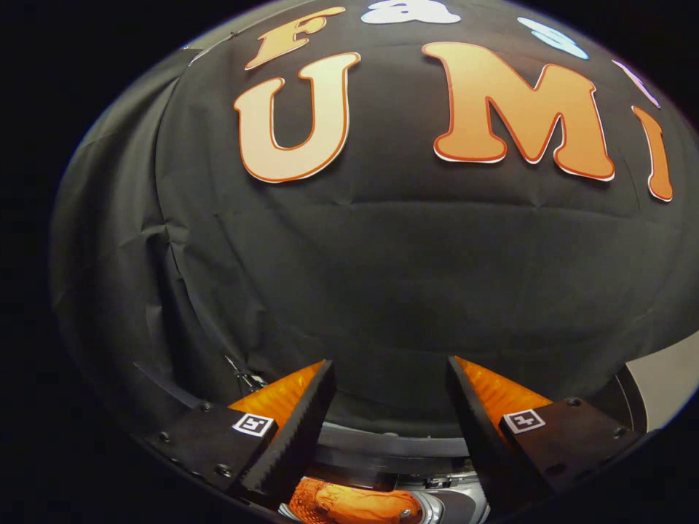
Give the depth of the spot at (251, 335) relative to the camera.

0.717m

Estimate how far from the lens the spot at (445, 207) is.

0.382m

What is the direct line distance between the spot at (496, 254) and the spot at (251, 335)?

0.750m

